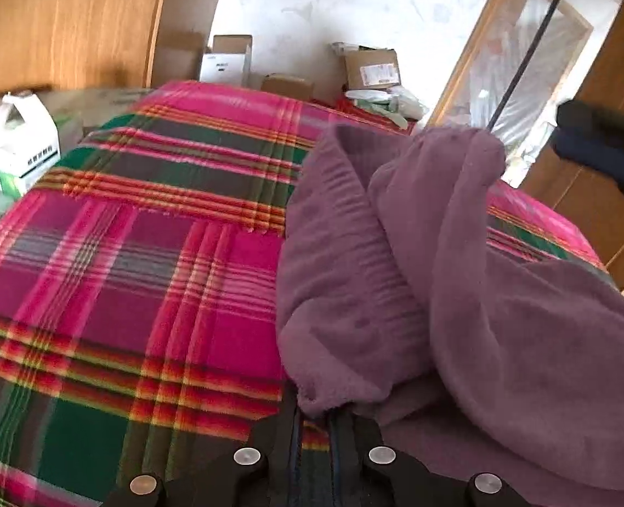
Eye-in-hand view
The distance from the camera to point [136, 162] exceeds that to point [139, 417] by 12.3cm.
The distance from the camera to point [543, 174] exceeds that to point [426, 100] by 30.0cm.
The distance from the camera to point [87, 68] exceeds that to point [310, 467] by 51.4cm.
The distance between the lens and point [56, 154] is 36.7cm.
